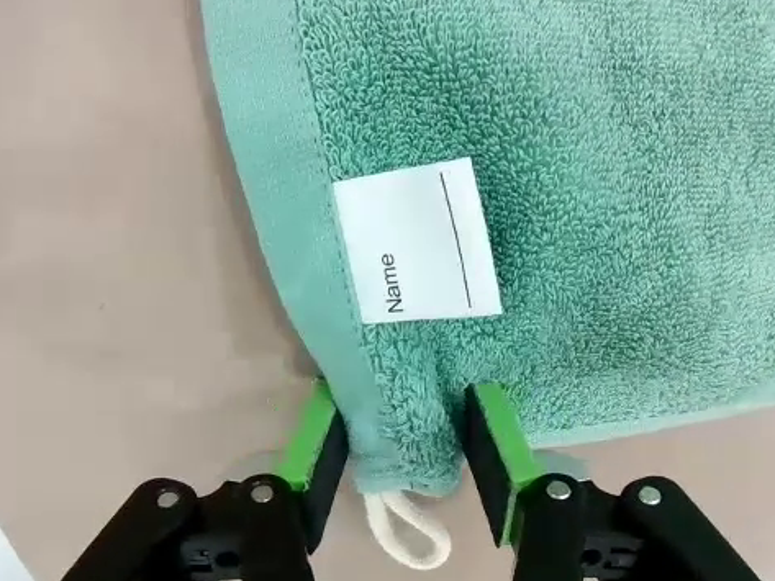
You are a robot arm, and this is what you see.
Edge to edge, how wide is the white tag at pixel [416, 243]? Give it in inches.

1.2 in

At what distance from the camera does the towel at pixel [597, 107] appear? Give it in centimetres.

12.0 cm

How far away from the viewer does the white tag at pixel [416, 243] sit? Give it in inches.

5.0 in

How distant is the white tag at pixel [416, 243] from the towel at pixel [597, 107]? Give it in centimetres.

5.0 cm

